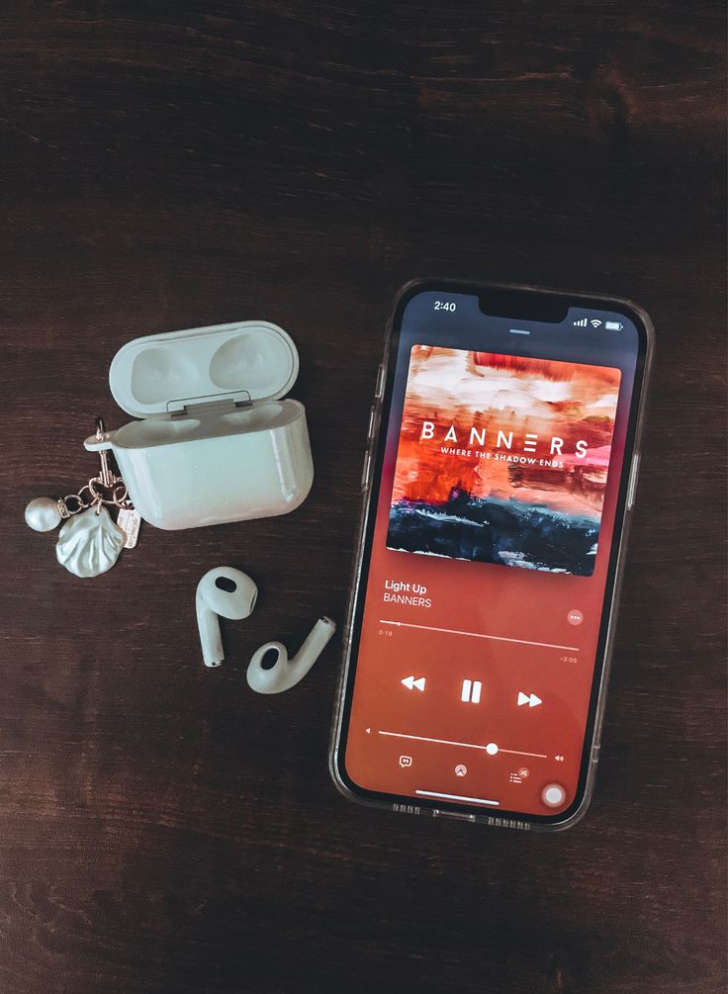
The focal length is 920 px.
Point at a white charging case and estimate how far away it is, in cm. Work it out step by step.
Pixel: (211, 424)
Edges: (185, 331), (234, 520)
Span in pixels = sqrt((234 - 185)^2 + (520 - 331)^2) = 195 px
Real span: about 5.8 cm
Depth = focal length * real span / span in pixels = 920 * 5.8 / 195 = 27.4 cm
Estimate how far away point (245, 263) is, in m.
0.28
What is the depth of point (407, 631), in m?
0.28
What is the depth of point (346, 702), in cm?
28.4
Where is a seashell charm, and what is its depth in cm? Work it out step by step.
Pixel: (89, 543)
Edges: (66, 569), (111, 516)
Span in pixels = sqrt((111 - 66)^2 + (569 - 516)^2) = 70 px
Real span: about 2.1 cm
Depth = focal length * real span / span in pixels = 920 * 2.1 / 70 = 27.6 cm
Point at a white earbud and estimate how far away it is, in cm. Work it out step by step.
Pixel: (223, 603)
Edges: (205, 665), (233, 569)
Span in pixels = sqrt((233 - 205)^2 + (665 - 569)^2) = 100 px
Real span: about 3.1 cm
Depth = focal length * real span / span in pixels = 920 * 3.1 / 100 = 28.5 cm
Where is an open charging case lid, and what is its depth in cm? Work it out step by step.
Pixel: (204, 367)
Edges: (109, 381), (298, 355)
Span in pixels = sqrt((298 - 109)^2 + (381 - 355)^2) = 191 px
Real span: about 5.8 cm
Depth = focal length * real span / span in pixels = 920 * 5.8 / 191 = 27.9 cm
